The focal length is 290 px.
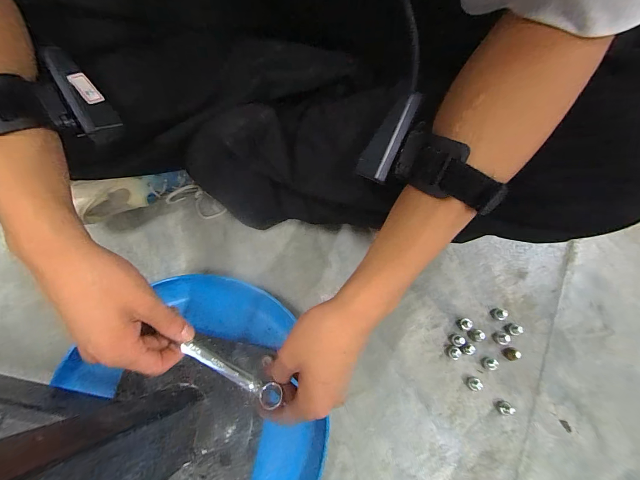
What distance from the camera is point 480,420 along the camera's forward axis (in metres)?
0.325

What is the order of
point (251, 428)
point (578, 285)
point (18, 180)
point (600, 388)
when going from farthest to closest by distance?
point (578, 285), point (600, 388), point (251, 428), point (18, 180)

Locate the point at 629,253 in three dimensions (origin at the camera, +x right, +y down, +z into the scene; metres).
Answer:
(0.404, 0.017, 0.382)

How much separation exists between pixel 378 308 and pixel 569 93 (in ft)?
0.582

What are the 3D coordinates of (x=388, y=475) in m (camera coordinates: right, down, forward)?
(0.072, 0.248, 0.307)

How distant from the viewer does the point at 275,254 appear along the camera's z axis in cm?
38.0

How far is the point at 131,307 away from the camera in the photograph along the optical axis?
8.61 inches

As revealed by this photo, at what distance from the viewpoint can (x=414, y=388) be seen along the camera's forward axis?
1.094 ft

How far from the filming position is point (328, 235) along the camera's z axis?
389mm

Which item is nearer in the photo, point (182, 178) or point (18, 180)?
point (18, 180)

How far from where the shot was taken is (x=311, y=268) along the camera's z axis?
376 mm

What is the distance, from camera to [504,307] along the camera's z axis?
36.2cm

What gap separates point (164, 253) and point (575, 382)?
516mm

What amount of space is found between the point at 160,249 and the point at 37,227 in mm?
188

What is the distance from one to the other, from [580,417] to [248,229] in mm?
444

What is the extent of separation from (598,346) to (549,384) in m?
0.079

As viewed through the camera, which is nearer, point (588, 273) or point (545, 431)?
point (545, 431)

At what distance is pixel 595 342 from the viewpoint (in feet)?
1.141

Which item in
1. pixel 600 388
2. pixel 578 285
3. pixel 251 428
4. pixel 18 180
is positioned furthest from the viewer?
pixel 578 285

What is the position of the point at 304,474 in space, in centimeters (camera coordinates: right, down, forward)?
(-1.6, 24.0, 29.9)

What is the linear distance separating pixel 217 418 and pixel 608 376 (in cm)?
43.4

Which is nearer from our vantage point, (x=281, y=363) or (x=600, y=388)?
(x=281, y=363)

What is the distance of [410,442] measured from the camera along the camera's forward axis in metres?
0.319
